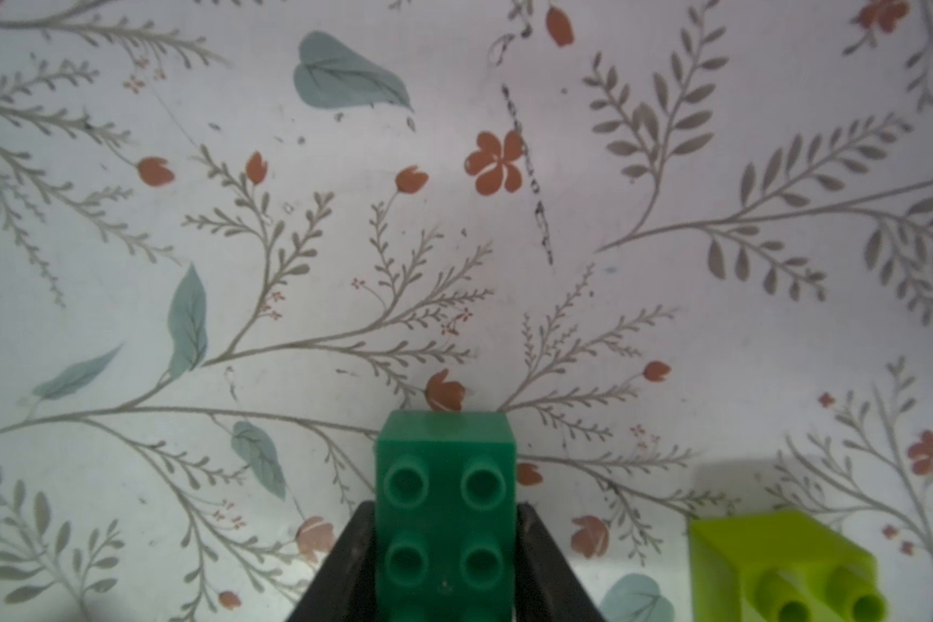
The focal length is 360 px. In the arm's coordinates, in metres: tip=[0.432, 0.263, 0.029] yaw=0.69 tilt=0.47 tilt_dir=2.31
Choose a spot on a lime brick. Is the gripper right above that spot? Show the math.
Lime brick: at (785, 587)
Where the gripper would land: (448, 526)
Gap right in the image ≈ 0.077 m
Gap up in the image ≈ -0.005 m
Image right, in the arm's axes = (cos(yaw), sin(yaw)) = (cos(0.69), sin(0.69)) = (0.771, 0.637)
Image up, in the arm's axes = (-sin(yaw), cos(yaw)) = (-0.637, 0.771)
Move = gap right × image right + gap up × image up = 0.077 × (0.771, 0.637) + (-0.005) × (-0.637, 0.771) = (0.063, 0.045) m
Goal = tip + move = (0.432, 0.263) + (0.063, 0.045) = (0.495, 0.308) m
Distance to move = √(0.063² + 0.045²) = 0.077 m
Lined up (within 0.02 m)? 0.077 ≥ 0.02, so no
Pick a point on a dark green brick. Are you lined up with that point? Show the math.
Dark green brick: at (446, 451)
Where the gripper would land: (448, 526)
Gap right in the image ≈ 0.000 m
Gap up in the image ≈ 0.023 m
Image right, in the arm's axes = (cos(yaw), sin(yaw)) = (cos(0.69), sin(0.69)) = (0.771, 0.637)
Image up, in the arm's axes = (-sin(yaw), cos(yaw)) = (-0.637, 0.771)
Move = gap right × image right + gap up × image up = 0.000 × (0.771, 0.637) + 0.023 × (-0.637, 0.771) = (-0.015, 0.018) m
Goal = tip + move = (0.432, 0.263) + (-0.015, 0.018) = (0.417, 0.281) m
Distance to move = √((-0.015)² + 0.018²) = 0.023 m
Lined up (within 0.02 m)? 0.023 ≥ 0.02, so no
